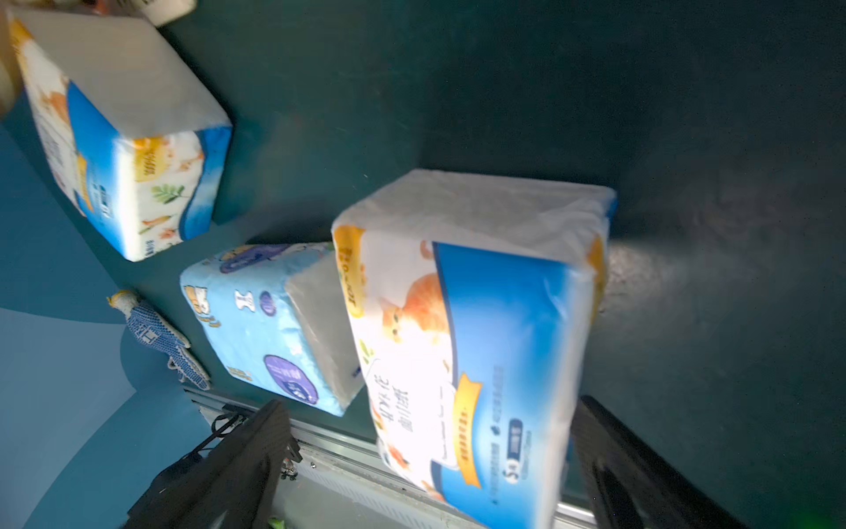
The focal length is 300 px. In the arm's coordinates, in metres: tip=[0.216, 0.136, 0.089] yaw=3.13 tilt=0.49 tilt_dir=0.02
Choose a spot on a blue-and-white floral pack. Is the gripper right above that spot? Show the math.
Blue-and-white floral pack: at (133, 125)
Spot straight below the gripper: (442, 386)
Offset right in the picture ≈ -0.192 m
Offset up in the picture ≈ 0.070 m
Picture right, in the arm's axes = (cos(yaw), sin(yaw)) = (cos(3.13), sin(3.13)) = (-1.000, 0.012)
Picture up, in the arm's axes = (-sin(yaw), cos(yaw)) = (-0.012, -1.000)
Move = offset right * picture right + offset up * picture up = -0.192 * (-1.000, 0.012) + 0.070 * (-0.012, -1.000) = (0.191, -0.072) m
Goal = tip + move = (0.216, 0.136) + (0.191, -0.072) = (0.407, 0.064) m
Distance to move = sqrt(0.191^2 + (-0.072)^2) = 0.204 m
Lined up (within 0.02 m)? 0.204 >= 0.02, so no
